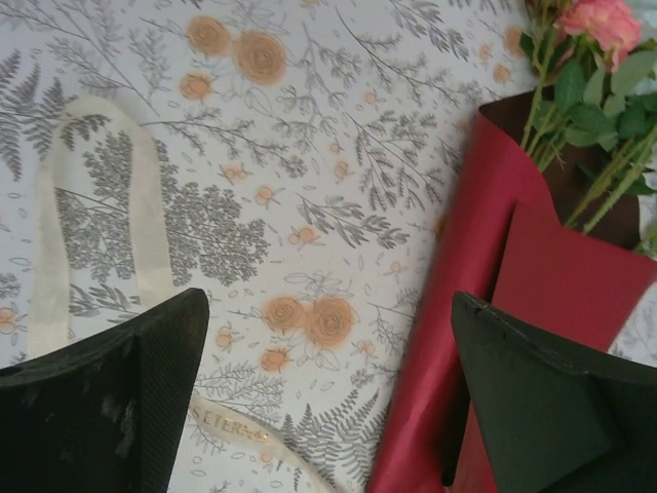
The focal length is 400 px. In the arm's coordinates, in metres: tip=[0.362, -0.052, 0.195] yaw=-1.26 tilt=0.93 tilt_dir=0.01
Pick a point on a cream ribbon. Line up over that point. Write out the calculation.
Cream ribbon: at (224, 423)
Going straight down, the gripper lands at: (245, 270)
Offset right in the picture ≈ -0.015 m
Offset up in the picture ≈ -0.123 m
Picture right, in the arm's axes = (cos(yaw), sin(yaw)) = (cos(-1.26), sin(-1.26)) = (0.306, -0.952)
Picture up, in the arm's axes = (-sin(yaw), cos(yaw)) = (0.952, 0.306)
Move = offset right · picture right + offset up · picture up = -0.015 · (0.306, -0.952) + (-0.123) · (0.952, 0.306) = (-0.122, -0.023) m
New position = tip + move = (0.362, -0.052) + (-0.122, -0.023) = (0.240, -0.075) m
Distance to move = √((-0.122)² + (-0.023)²) = 0.124 m
Already lined up (within 0.02 m)? 0.124 ≥ 0.02, so no
